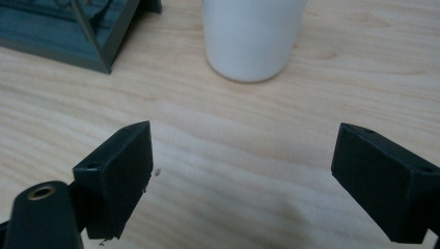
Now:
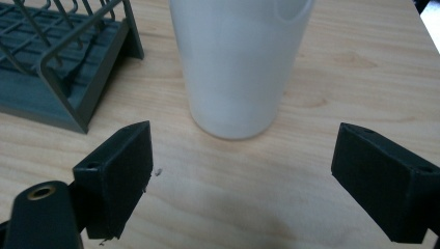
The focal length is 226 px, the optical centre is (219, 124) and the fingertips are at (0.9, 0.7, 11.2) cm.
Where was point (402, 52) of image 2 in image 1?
[417, 13]
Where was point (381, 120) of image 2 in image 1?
[389, 73]
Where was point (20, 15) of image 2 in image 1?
out of view
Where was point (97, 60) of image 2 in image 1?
[119, 6]
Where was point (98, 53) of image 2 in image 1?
[120, 0]
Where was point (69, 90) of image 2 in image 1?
[95, 31]
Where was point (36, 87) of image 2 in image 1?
[65, 29]
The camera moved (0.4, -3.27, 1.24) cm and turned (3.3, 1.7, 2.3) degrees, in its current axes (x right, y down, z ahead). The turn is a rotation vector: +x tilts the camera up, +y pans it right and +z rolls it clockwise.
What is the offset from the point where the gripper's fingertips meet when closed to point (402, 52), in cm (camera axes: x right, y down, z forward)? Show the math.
Same point in image 1: (417, 13)
Lens distortion: small
With the camera's turn undone = (417, 13) rotated by (-3.3, -1.7, -2.3) degrees = (396, 24)
Parallax in y = 24 - 52 = -28 px
Pixels from centre = 24 - 124 = -100 px
Depth = (focal length * move down - pixels from centre * move ahead) / parallax = (226 * (-3.27) - (-100) * 1.24) / (-28) = (-739.02 - (-124)) / (-28) = -615.02 / (-28) = 22.0 cm
Right of the camera = (x - centre x) * depth / focal length = (402 - 219) * 22.0 / 226 = 17.8 cm
Down from the camera = (y - centre y) * depth / focal length = (52 - 124) * 22.0 / 226 = -7.0 cm
From the fingertips = (right, down, depth) - fingertips = (17.8, -7.0, 22.0) - (0.9, 0.7, 11.2) = (16.9, -7.7, 10.8) cm
Between the fingers? no
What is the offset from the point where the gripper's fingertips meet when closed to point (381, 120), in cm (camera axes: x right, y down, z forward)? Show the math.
Same point in image 1: (389, 73)
Lens distortion: small
With the camera's turn undone = (389, 73) rotated by (-3.3, -1.7, -2.3) degrees = (375, 81)
Parallax in y = 81 - 120 = -39 px
Pixels from centre = 81 - 124 = -43 px
Depth = (focal length * move down - pixels from centre * move ahead) / parallax = (226 * (-3.27) - (-43) * 1.24) / (-39) = (-739.02 - (-53.32)) / (-39) = -685.7 / (-39) = 17.6 cm
Right of the camera = (x - centre x) * depth / focal length = (381 - 219) * 17.6 / 226 = 12.6 cm
Down from the camera = (y - centre y) * depth / focal length = (120 - 124) * 17.6 / 226 = -0.3 cm
From the fingertips = (right, down, depth) - fingertips = (12.6, -0.3, 17.6) - (0.9, 0.7, 11.2) = (11.7, -1.0, 6.4) cm
Between the fingers? no
